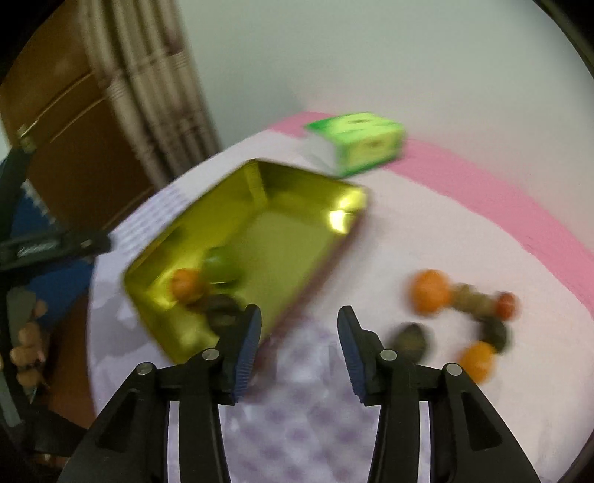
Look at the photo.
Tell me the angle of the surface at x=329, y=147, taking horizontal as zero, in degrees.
89
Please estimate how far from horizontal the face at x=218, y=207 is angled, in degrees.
88
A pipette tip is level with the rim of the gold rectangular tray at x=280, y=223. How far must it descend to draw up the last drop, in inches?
1.8
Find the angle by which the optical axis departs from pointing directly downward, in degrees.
41
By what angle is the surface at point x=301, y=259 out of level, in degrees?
1
